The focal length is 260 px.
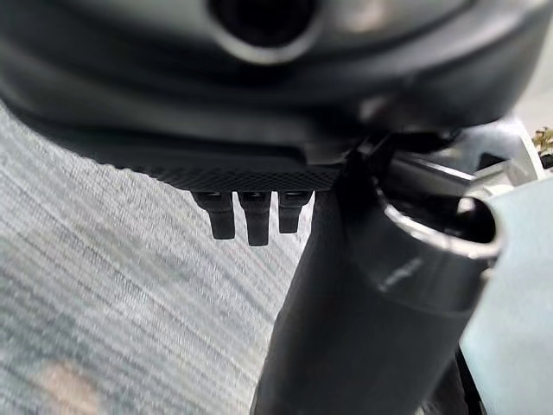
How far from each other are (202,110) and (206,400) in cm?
23.8

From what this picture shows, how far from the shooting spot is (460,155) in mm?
63

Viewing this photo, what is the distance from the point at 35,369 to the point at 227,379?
13.6cm

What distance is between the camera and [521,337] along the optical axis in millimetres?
488

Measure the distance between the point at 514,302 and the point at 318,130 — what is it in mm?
636

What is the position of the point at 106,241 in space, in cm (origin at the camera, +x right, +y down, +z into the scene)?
(-13.1, 1.7, 18.8)

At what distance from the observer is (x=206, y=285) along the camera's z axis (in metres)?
0.238

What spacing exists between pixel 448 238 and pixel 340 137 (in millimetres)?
30

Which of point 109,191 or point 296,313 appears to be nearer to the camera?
point 296,313

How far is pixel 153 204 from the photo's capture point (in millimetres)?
220

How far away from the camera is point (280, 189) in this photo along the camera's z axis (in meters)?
0.085

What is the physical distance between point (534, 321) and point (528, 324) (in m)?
0.012

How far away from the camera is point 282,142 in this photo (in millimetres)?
57

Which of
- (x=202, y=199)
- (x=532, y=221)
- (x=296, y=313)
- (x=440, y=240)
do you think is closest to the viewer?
(x=440, y=240)

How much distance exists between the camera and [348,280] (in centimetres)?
5.9

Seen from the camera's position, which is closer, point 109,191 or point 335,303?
point 335,303

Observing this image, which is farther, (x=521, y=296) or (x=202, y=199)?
(x=521, y=296)

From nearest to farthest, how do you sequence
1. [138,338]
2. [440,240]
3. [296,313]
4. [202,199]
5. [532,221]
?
[440,240], [296,313], [202,199], [138,338], [532,221]

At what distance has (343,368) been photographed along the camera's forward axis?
6.3cm

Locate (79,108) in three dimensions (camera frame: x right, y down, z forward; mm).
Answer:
(-40, -21, 50)

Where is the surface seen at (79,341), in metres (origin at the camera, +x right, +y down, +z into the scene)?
(-0.130, 0.076, 0.161)

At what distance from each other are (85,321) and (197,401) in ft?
0.344

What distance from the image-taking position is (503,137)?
0.212 feet
